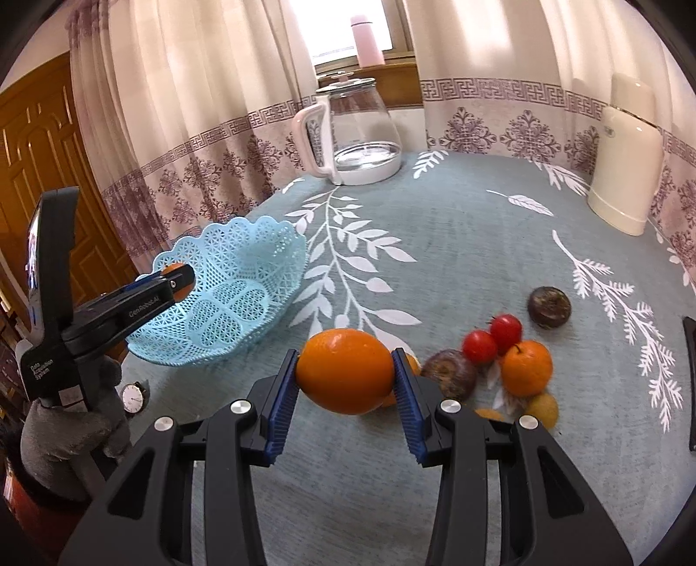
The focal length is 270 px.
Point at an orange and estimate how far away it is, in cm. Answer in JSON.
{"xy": [344, 370], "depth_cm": 9.7}
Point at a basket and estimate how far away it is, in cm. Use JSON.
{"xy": [250, 268], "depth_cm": 31.8}
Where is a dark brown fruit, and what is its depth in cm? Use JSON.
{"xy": [549, 307], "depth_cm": 17.5}
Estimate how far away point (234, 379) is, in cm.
21.3
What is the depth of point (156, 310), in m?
0.138
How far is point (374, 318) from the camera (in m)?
0.236
